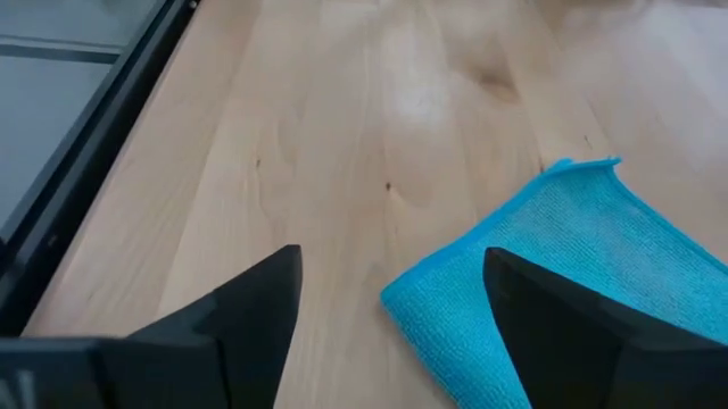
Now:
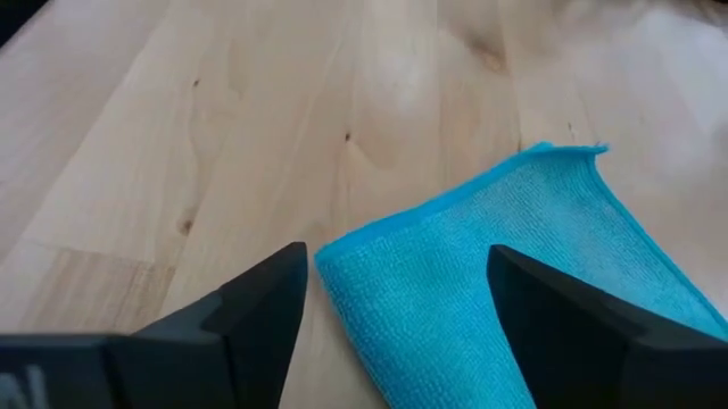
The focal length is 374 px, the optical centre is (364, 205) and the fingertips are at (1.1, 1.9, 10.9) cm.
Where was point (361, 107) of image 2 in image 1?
[394, 157]
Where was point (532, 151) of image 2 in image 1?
[552, 171]
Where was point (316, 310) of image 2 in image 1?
[389, 339]
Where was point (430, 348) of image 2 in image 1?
[489, 358]
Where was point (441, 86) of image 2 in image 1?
[461, 125]
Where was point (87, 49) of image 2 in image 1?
[172, 152]
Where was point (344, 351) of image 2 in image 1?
[417, 370]
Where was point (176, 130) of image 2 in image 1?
[251, 205]
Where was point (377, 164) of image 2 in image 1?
[416, 206]
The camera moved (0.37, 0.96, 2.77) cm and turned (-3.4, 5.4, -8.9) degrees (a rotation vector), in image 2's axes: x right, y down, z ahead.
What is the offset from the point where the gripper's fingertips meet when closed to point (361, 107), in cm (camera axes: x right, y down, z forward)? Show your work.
Same point in image 1: (394, 157)
Lens distortion: small
With the camera's turn undone = (394, 157) rotated by (3.4, -5.4, 8.9) degrees = (368, 137)
Disparity in y = 137 - 107 = 30 px
Pixels from centre = 137 - 205 = -68 px
Depth = (focal length * move down - pixels from centre * move ahead) / disparity = (374 * 0.96 - (-68) * 2.77) / 30 = (359.04 - (-188.36)) / 30 = 547.4 / 30 = 18.2 cm
Right of the camera = (x - centre x) * depth / focal length = (361 - 364) * 18.2 / 374 = -0.1 cm
Down from the camera = (y - centre y) * depth / focal length = (107 - 205) * 18.2 / 374 = -4.8 cm
From the fingertips = (right, down, depth) - fingertips = (-0.1, -4.8, 18.2) - (1.1, 1.9, 10.9) = (-1.2, -6.7, 7.3) cm
Between the fingers? no
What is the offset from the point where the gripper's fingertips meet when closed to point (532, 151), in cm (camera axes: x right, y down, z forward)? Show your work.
Same point in image 1: (552, 171)
Lens distortion: small
With the camera's turn undone = (552, 171) rotated by (3.4, -5.4, 8.9) degrees = (515, 176)
Disparity in y = 176 - 151 = 25 px
Pixels from centre = 176 - 205 = -29 px
Depth = (focal length * move down - pixels from centre * move ahead) / disparity = (374 * 0.96 - (-29) * 2.77) / 25 = (359.04 - (-80.33)) / 25 = 439.37 / 25 = 17.6 cm
Right of the camera = (x - centre x) * depth / focal length = (532 - 364) * 17.6 / 374 = 7.9 cm
Down from the camera = (y - centre y) * depth / focal length = (151 - 205) * 17.6 / 374 = -2.5 cm
From the fingertips = (right, down, depth) - fingertips = (7.9, -2.5, 17.6) - (1.1, 1.9, 10.9) = (6.8, -4.4, 6.7) cm
Between the fingers? no
